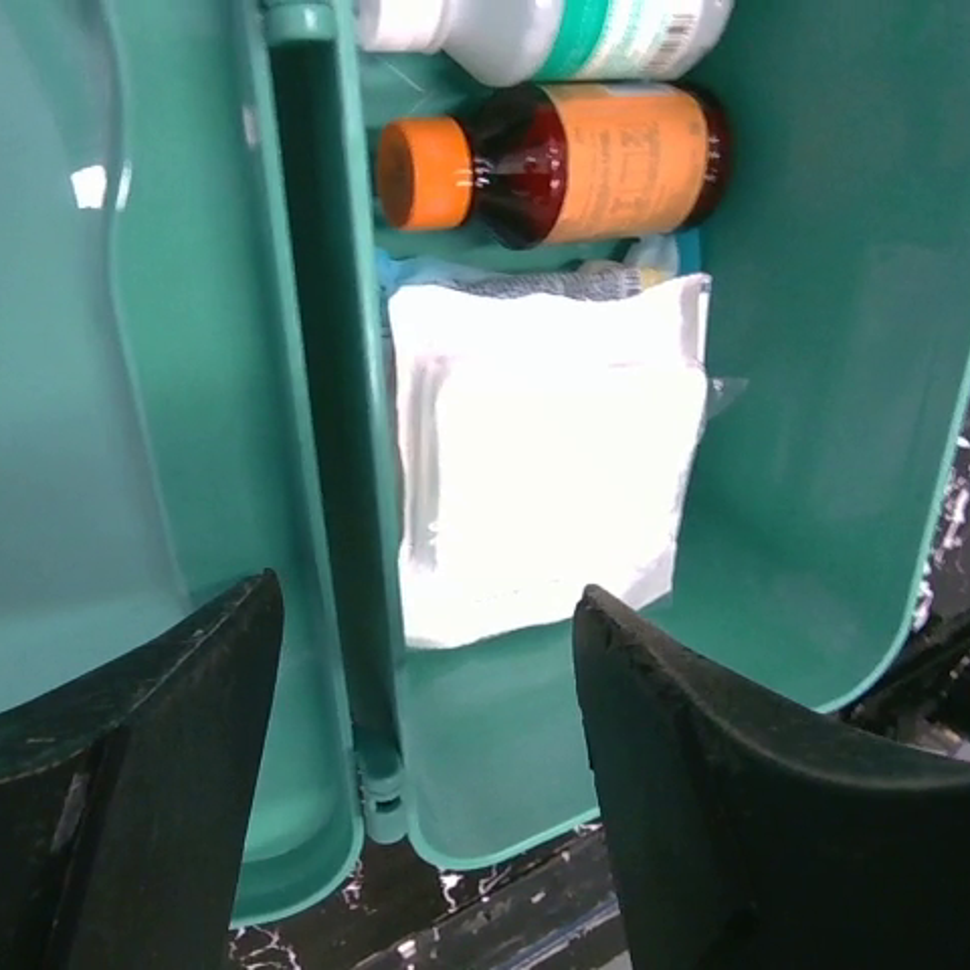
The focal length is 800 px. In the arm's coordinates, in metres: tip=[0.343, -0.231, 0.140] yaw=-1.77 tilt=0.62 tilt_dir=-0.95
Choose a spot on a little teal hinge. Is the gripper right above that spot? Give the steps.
Little teal hinge: at (376, 756)
Where the gripper would land: (323, 477)
Offset right in the image ≈ -0.011 m (measured parallel to the ground, though from here the point appears right of the landing spot)
Offset up in the image ≈ -0.037 m
Image right, in the arm's axes = (cos(yaw), sin(yaw)) = (cos(-1.77), sin(-1.77)) = (-0.198, -0.980)
Image up, in the arm's axes = (-sin(yaw), cos(yaw)) = (0.980, -0.198)
Move = offset right × image right + offset up × image up = -0.011 × (-0.198, -0.980) + (-0.037) × (0.980, -0.198) = (-0.034, 0.018) m
New position = tip + move = (0.343, -0.231) + (-0.034, 0.018) = (0.309, -0.213) m
Distance to move = √((-0.034)² + 0.018²) = 0.038 m
Lined up (within 0.02 m)? 0.038 ≥ 0.02, so no
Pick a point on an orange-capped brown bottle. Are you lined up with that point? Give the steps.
Orange-capped brown bottle: at (556, 162)
Where the gripper would land: (323, 477)
Offset right in the image ≈ 0.073 m
Offset up in the image ≈ 0.071 m
Image right, in the arm's axes = (cos(yaw), sin(yaw)) = (cos(-1.77), sin(-1.77)) = (-0.198, -0.980)
Image up, in the arm's axes = (-sin(yaw), cos(yaw)) = (0.980, -0.198)
Move = offset right × image right + offset up × image up = 0.073 × (-0.198, -0.980) + 0.071 × (0.980, -0.198) = (0.055, -0.086) m
New position = tip + move = (0.343, -0.231) + (0.055, -0.086) = (0.398, -0.317) m
Distance to move = √(0.055² + (-0.086)²) = 0.102 m
Lined up (within 0.02 m)? 0.102 ≥ 0.02, so no
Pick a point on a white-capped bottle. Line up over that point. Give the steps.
White-capped bottle: at (508, 41)
Where the gripper would land: (323, 477)
Offset right in the image ≈ 0.060 m
Offset up in the image ≈ 0.100 m
Image right, in the arm's axes = (cos(yaw), sin(yaw)) = (cos(-1.77), sin(-1.77)) = (-0.198, -0.980)
Image up, in the arm's axes = (-sin(yaw), cos(yaw)) = (0.980, -0.198)
Move = offset right × image right + offset up × image up = 0.060 × (-0.198, -0.980) + 0.100 × (0.980, -0.198) = (0.086, -0.079) m
New position = tip + move = (0.343, -0.231) + (0.086, -0.079) = (0.429, -0.310) m
Distance to move = √(0.086² + (-0.079)²) = 0.117 m
Lined up before moving (within 0.02 m)? 0.117 ≥ 0.02, so no
